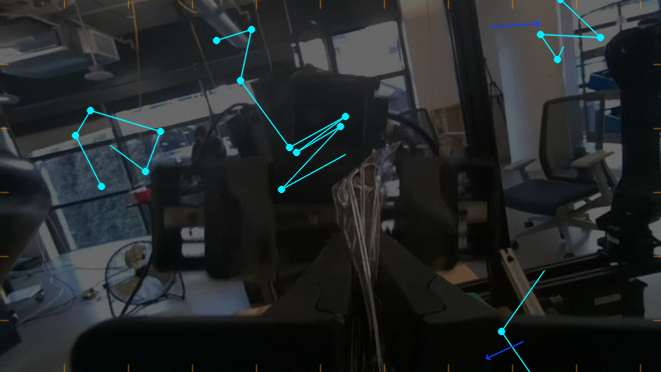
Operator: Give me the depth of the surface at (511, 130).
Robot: 4.26 meters
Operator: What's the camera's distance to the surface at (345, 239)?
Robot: 0.10 meters
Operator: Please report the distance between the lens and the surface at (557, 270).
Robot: 0.63 meters
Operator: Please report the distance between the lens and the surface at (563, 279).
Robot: 0.60 meters
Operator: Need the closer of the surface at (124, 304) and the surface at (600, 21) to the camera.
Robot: the surface at (124, 304)
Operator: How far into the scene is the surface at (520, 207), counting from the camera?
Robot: 2.42 meters
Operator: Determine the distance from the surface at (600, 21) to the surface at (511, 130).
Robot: 1.56 meters
